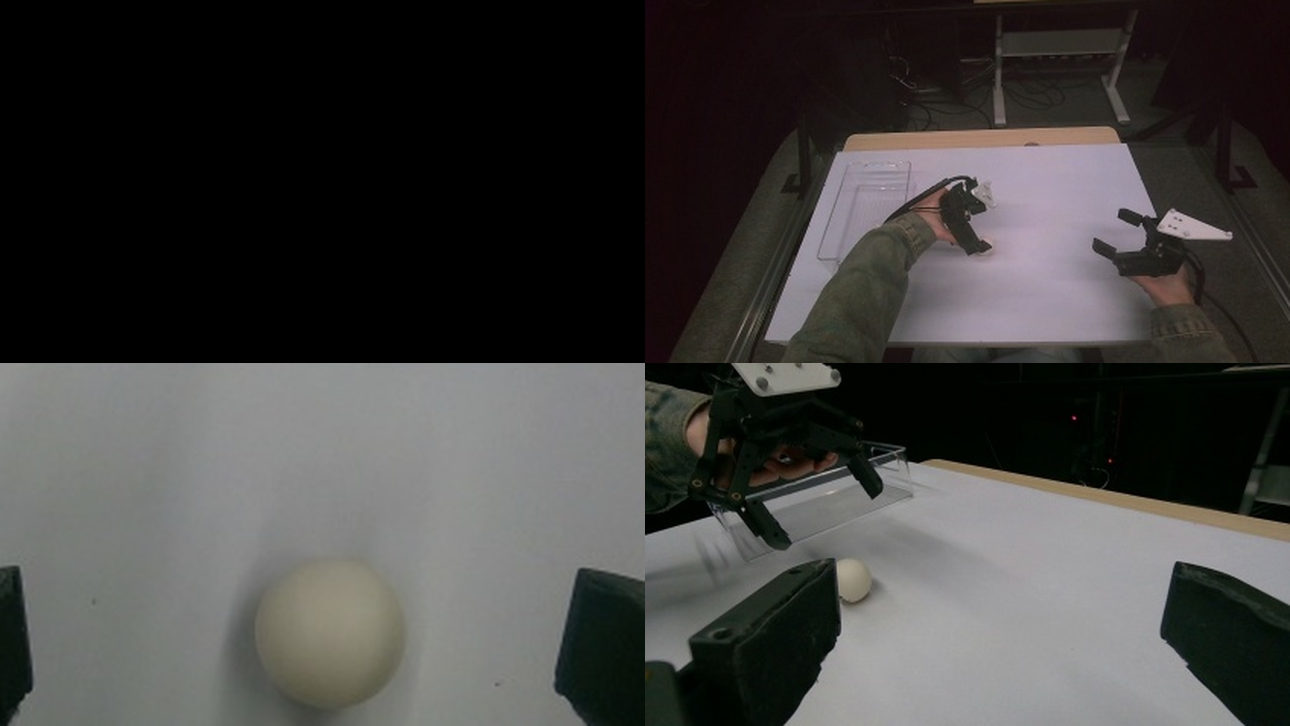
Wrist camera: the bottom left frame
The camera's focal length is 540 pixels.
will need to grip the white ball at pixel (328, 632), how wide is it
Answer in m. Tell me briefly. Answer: The white ball at pixel (328, 632) measures 0.040 m across.
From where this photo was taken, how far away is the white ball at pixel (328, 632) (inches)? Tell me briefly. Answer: The white ball at pixel (328, 632) lies at roughly 5.2 in from the camera.
